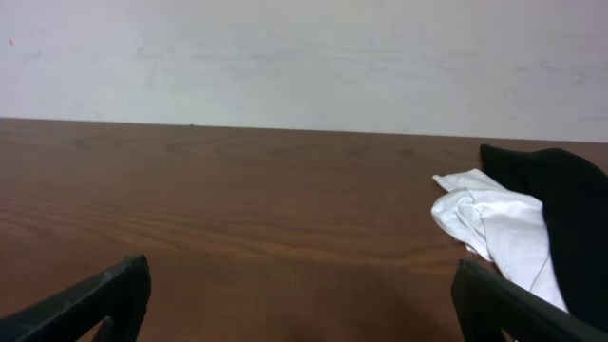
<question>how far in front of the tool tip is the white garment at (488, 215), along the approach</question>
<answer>That'd be 23 centimetres.</answer>
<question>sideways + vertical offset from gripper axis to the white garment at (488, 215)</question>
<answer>The gripper should go 22 centimetres right and 13 centimetres down.</answer>
